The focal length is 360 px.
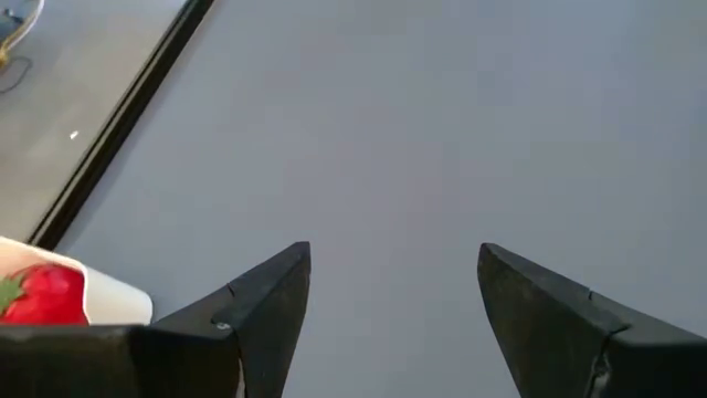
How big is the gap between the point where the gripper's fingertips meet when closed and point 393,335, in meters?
0.176

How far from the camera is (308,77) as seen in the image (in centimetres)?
39.3

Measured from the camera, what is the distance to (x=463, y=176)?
30.7 centimetres

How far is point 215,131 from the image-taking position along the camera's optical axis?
1.277 feet

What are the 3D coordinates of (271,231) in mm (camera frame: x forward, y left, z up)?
(324, 77, -26)

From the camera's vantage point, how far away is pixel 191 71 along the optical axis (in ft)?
1.441

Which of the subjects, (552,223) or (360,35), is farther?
(360,35)

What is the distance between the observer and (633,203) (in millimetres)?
269

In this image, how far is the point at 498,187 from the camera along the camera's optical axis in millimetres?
297

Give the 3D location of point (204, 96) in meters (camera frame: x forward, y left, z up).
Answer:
(0.415, 0.177, 0.124)

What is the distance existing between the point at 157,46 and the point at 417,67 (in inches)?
13.09

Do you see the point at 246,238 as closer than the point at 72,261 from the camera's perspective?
No

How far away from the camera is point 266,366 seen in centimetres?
8.2

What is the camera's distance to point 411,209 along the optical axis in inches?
11.99

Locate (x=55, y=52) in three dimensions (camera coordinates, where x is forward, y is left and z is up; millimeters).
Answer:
(513, 436, 218)

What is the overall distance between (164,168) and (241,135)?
3.60 inches

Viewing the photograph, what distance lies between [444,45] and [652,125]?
0.651 feet

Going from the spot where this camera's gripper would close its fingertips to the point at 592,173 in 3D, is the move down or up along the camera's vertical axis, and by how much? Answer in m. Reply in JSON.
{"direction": "up", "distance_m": 0.043}

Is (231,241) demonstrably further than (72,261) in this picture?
Yes

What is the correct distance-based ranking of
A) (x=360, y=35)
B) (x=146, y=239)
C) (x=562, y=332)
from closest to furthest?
1. (x=562, y=332)
2. (x=146, y=239)
3. (x=360, y=35)

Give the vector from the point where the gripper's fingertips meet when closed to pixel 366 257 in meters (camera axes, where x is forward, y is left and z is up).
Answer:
(0.186, 0.002, -0.025)

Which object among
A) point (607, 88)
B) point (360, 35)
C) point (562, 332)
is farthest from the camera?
point (360, 35)

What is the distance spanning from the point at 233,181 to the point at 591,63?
1.170 ft

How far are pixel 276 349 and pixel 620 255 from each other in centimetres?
27.0

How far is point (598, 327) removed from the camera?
0.060 m

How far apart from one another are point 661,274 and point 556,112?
151 millimetres

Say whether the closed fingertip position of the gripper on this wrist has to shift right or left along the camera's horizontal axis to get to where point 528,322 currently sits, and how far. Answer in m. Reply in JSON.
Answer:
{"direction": "right", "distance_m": 0.029}
